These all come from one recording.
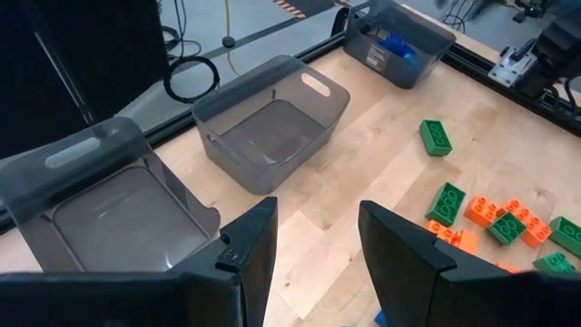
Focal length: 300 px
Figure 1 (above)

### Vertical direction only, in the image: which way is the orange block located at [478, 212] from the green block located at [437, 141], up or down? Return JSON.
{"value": "down"}

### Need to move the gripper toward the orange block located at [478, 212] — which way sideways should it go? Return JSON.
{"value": "right"}

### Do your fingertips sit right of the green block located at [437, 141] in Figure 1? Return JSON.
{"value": false}

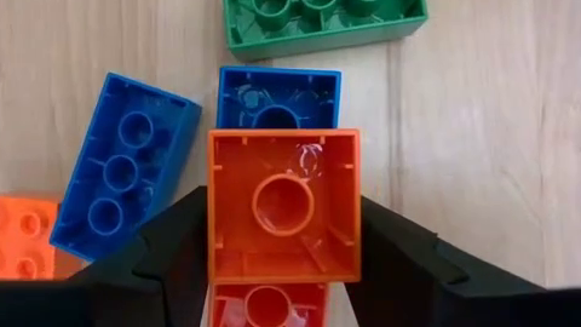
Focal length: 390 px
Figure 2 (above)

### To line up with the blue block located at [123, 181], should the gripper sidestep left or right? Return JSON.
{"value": "left"}

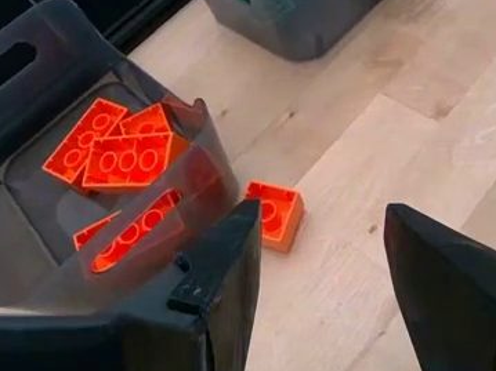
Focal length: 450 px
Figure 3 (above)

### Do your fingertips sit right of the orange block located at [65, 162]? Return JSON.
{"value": true}

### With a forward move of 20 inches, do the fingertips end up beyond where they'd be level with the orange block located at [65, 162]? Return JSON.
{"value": true}

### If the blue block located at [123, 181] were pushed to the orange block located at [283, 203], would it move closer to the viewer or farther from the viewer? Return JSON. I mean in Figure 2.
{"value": "closer"}

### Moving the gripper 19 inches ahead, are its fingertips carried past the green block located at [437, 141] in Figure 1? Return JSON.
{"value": true}

